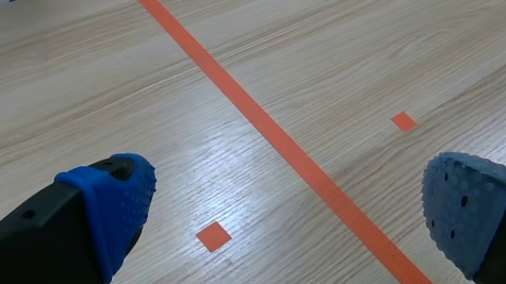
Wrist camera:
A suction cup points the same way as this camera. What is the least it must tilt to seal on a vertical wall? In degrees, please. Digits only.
52
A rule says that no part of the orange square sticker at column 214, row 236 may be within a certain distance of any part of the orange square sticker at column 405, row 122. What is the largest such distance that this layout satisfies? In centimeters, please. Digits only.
19.7
